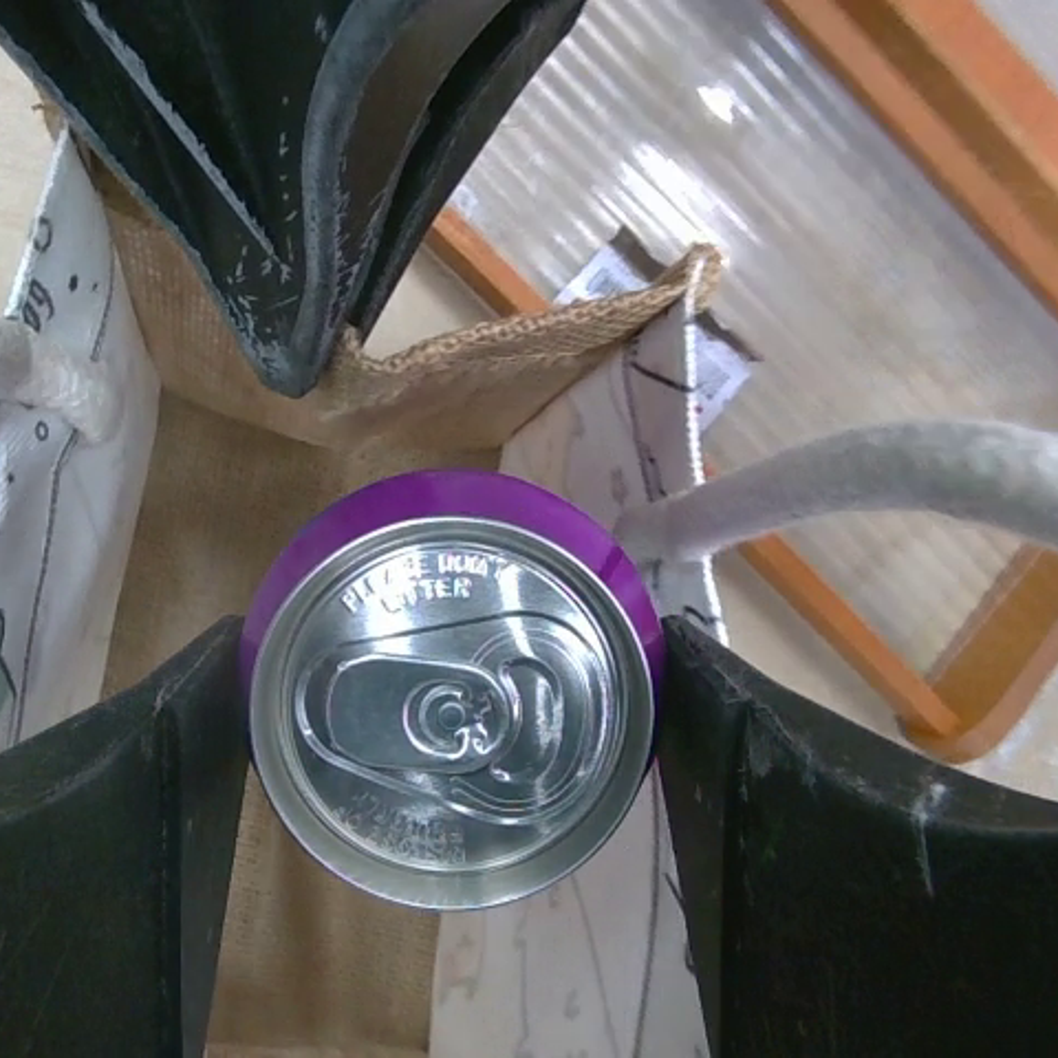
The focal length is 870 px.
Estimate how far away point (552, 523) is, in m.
0.12
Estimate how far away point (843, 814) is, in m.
0.07
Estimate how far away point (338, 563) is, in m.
0.12
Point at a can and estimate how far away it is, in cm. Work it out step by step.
Pixel: (455, 638)
Endpoints: (420, 907), (473, 471)
Size in the image = sqrt((473 - 420)^2 + (907 - 471)^2) = 439 px
Physical size ≈ 6.1 cm
Distance = focal length * physical size / size in the image = 870 * 6.1 / 439 = 12.1 cm
